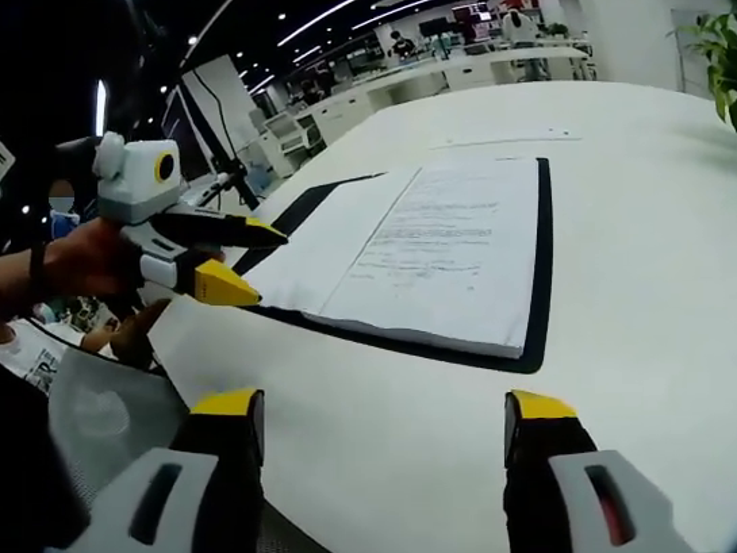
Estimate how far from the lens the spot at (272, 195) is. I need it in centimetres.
72.0 centimetres.
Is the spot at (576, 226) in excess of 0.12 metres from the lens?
Yes.
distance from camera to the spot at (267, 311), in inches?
13.3 inches.
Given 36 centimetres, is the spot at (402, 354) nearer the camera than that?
Yes.
